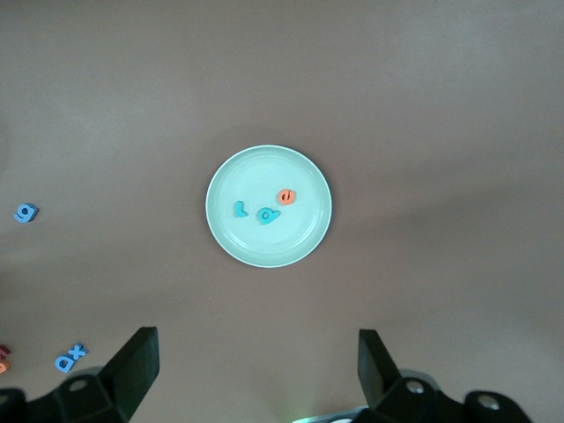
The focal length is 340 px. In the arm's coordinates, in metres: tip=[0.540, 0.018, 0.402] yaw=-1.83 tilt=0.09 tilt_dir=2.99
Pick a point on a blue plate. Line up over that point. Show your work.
Blue plate: at (269, 196)
Going straight down, the gripper lands at: (272, 198)
Error right in the picture ~ -0.005 m
Error up in the picture ~ 0.003 m
Picture right, in the arm's axes = (cos(yaw), sin(yaw)) = (cos(-1.83), sin(-1.83)) = (-0.256, -0.967)
Picture up, in the arm's axes = (-sin(yaw), cos(yaw)) = (0.967, -0.256)
Move = error right * picture right + error up * picture up = -0.005 * (-0.256, -0.967) + 0.003 * (0.967, -0.256) = (0.004, 0.004) m
Target = tip + move = (0.540, 0.018) + (0.004, 0.004) = (0.544, 0.022) m
Distance to move = sqrt(0.004**2 + 0.004**2) = 0.006 m
Lined up already (within 0.02 m)? 0.006 < 0.02, so yes
